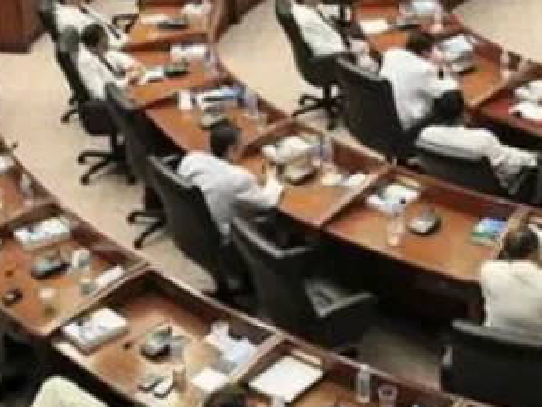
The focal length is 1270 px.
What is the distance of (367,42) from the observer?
953 cm

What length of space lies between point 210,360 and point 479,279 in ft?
4.60

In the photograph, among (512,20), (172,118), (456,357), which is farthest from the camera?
(512,20)

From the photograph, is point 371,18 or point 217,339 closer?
point 217,339

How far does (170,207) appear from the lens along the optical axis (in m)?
7.28

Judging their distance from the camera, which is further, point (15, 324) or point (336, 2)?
point (336, 2)

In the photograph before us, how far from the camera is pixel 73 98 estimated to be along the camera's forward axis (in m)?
10.2

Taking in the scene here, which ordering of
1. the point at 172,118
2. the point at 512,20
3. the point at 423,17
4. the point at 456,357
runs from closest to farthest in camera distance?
the point at 456,357 < the point at 172,118 < the point at 423,17 < the point at 512,20

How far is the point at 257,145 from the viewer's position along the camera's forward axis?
25.8 ft

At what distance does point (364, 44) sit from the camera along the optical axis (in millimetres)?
9587

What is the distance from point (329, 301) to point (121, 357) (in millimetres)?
1365

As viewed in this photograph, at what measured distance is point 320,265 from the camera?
23.2 ft

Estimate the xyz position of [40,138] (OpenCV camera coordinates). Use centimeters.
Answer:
(-183, -52, 1001)

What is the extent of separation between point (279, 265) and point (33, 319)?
1.23m

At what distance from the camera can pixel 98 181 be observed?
30.5 feet

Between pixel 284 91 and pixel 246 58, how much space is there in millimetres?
925

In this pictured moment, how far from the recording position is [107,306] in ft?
20.2

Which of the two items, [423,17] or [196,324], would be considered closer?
[196,324]

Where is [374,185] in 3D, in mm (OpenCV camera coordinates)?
(588, -102, 7304)

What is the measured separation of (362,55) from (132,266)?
3.63 metres

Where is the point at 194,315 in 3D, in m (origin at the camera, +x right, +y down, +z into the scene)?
(-0.37, 0.54, 6.12)

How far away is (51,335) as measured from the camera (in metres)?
5.92

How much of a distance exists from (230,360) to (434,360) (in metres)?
1.78
